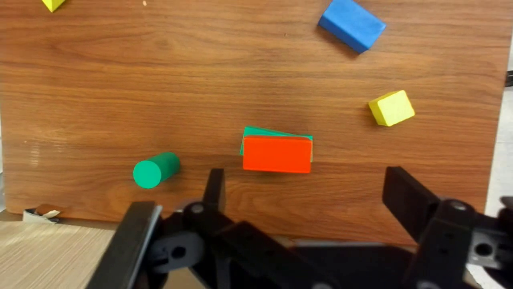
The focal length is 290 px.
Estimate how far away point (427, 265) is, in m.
0.077
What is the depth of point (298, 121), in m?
0.349
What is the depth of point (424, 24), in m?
0.325
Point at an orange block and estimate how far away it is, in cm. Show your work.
Location: (275, 153)
Endpoints: (244, 152), (310, 155)
Size in the image = √((310 - 244)² + (155 - 152)²) = 66 px
True size ≈ 6.1 cm
Depth = focal length × true size / size in the image = 290 × 6.1 / 66 = 26.8 cm
